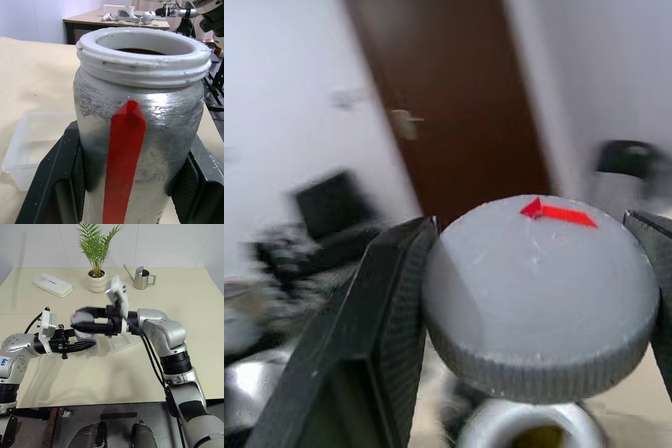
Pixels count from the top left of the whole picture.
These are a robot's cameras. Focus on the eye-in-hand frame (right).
Would the grey lid at pixel x=539, y=292 go between two walls 6.5 cm apart? Return a boolean. Answer: true
